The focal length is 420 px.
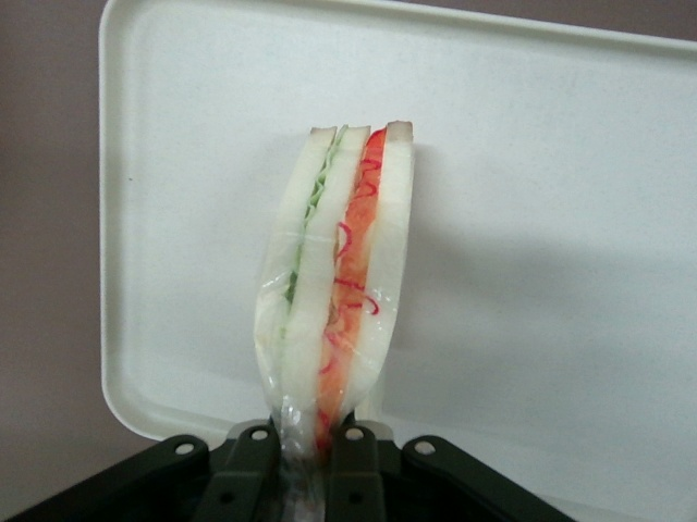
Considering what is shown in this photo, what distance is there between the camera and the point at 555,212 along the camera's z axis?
8.33 inches

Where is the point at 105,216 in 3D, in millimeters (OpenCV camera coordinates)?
(-142, -29, 242)

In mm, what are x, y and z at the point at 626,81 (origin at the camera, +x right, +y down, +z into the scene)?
(126, -85, 192)

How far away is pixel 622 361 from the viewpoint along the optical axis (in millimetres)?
226

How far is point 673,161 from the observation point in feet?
0.649

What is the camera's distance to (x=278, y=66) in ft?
0.700

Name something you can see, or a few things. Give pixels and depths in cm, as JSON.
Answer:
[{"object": "tray", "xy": [545, 218], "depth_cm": 21.3}, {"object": "sandwich", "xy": [338, 283], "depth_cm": 14.1}]

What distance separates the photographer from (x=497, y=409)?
0.244 metres

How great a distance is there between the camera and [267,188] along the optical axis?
0.230m

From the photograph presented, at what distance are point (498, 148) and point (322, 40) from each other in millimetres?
101

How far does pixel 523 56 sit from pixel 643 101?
0.059 metres

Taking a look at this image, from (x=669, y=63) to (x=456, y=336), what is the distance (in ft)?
0.530

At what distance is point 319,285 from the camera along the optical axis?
0.141 meters

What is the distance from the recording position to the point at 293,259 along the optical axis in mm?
147

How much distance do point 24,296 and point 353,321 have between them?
255 millimetres

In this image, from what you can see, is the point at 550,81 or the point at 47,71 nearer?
the point at 550,81

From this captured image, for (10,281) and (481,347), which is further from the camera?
(10,281)

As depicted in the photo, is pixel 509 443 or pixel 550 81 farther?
pixel 509 443
